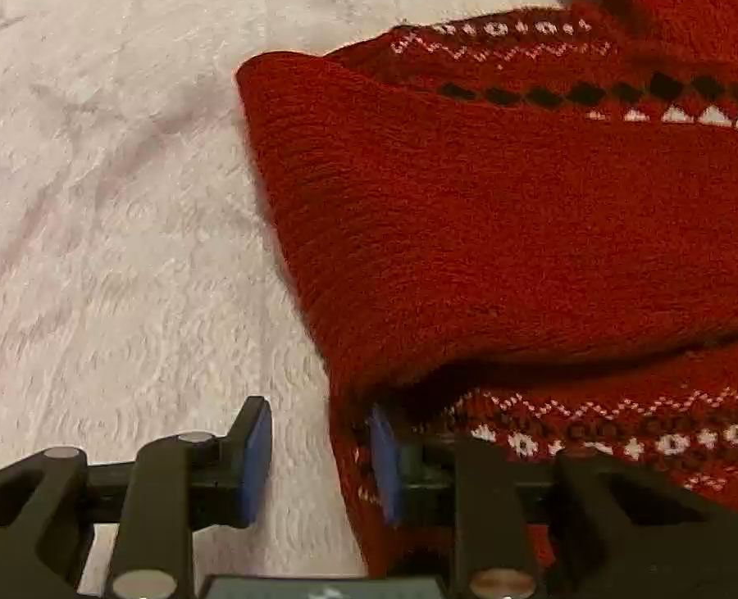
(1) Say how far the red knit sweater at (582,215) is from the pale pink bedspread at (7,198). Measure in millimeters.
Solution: 219 mm
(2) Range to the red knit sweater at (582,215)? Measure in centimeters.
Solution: 21.3 cm
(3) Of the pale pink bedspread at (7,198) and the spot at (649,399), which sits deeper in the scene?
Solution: the pale pink bedspread at (7,198)
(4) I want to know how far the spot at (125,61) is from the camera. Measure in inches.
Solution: 9.9 in
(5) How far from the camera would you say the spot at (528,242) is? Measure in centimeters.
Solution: 20.2 cm
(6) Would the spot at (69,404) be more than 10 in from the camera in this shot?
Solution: no
